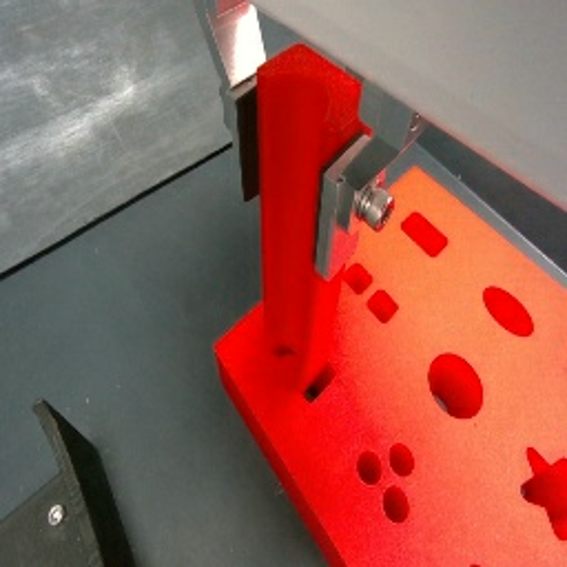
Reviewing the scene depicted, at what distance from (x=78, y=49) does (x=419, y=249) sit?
1.166 ft

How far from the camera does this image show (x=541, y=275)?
269 mm

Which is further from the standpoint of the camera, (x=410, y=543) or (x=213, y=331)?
(x=213, y=331)

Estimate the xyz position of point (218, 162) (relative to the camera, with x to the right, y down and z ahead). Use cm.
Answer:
(-6.8, -10.5, 40.1)

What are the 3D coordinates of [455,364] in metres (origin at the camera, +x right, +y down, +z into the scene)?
(0.126, 0.043, 0.243)

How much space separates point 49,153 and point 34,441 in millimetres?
203

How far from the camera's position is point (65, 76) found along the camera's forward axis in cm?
33.8

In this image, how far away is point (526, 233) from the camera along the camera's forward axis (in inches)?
13.76

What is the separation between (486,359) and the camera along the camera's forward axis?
0.777 feet

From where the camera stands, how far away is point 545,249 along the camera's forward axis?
33.8cm

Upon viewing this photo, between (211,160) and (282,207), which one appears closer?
(282,207)

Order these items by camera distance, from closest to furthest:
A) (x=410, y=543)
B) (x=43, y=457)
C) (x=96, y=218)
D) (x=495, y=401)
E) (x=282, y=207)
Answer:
(x=282, y=207) < (x=410, y=543) < (x=495, y=401) < (x=43, y=457) < (x=96, y=218)

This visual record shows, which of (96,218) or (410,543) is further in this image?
(96,218)

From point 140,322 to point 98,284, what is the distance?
2.21 inches

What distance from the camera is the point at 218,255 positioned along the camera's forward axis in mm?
340

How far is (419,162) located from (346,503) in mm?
313

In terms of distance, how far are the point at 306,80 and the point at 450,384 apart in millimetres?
207

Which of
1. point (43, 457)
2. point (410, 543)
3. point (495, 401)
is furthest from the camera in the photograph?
point (43, 457)

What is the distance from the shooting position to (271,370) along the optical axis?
0.233 meters

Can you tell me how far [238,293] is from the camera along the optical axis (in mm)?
320

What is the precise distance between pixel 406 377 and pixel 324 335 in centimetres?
6.1

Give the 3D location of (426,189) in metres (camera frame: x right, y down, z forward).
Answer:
(0.135, -0.064, 0.311)

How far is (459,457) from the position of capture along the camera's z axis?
20.8 centimetres
